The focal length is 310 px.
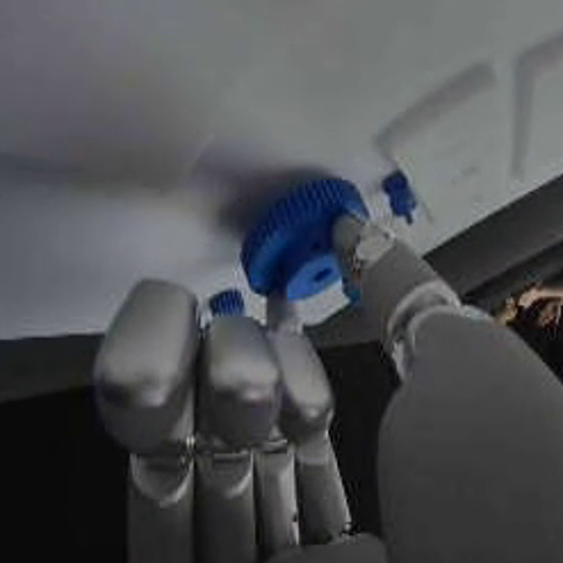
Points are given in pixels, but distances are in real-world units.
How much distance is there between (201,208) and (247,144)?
31mm

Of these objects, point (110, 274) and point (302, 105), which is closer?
point (302, 105)

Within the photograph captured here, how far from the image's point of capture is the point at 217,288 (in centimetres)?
18.5

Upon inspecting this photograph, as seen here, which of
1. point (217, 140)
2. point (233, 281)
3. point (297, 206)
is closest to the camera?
point (217, 140)

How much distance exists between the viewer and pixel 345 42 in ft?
0.27

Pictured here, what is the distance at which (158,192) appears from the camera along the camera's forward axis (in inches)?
4.27

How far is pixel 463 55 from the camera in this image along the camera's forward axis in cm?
8.9

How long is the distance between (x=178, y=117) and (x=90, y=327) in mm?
121

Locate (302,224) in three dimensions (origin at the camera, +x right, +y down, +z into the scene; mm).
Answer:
(8, -19, 127)

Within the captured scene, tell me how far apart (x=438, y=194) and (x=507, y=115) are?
54 mm

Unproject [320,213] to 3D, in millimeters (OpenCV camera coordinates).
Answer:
(16, -23, 129)

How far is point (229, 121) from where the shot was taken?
0.10 meters

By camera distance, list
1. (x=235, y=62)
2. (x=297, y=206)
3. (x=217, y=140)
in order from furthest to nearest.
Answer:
(x=297, y=206) → (x=217, y=140) → (x=235, y=62)

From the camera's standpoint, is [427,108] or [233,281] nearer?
[427,108]

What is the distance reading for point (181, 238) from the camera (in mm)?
135

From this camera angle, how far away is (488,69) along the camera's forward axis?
0.09 meters

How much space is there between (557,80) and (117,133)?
0.544 feet

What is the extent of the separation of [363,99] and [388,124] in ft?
0.06

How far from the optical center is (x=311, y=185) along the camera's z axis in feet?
0.44

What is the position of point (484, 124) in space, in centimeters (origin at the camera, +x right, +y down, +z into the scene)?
(8.6, -6.2, 11.5)

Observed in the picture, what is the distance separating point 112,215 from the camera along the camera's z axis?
107mm

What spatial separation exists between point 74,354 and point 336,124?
0.21m
